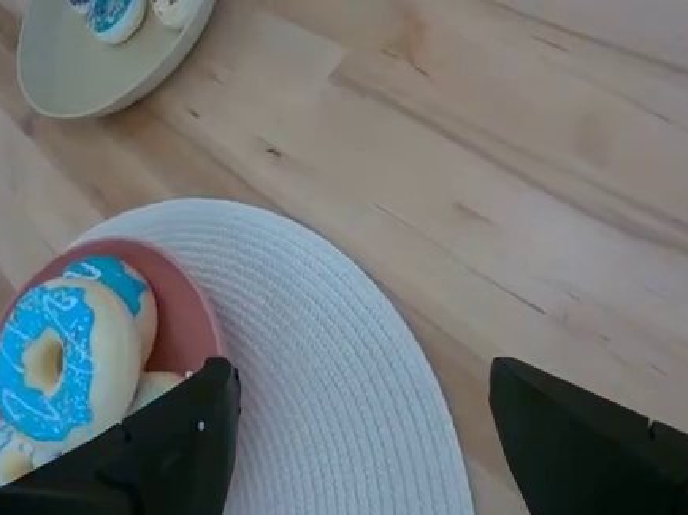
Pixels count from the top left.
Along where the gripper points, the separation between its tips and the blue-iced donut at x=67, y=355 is 11.3 cm.
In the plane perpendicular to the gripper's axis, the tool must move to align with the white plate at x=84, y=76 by 18.8 cm left and 7.1 cm up.
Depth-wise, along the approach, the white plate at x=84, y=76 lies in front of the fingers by 32.9 cm.
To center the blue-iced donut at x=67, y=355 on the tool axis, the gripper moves 12.4 cm left and 5.5 cm down.
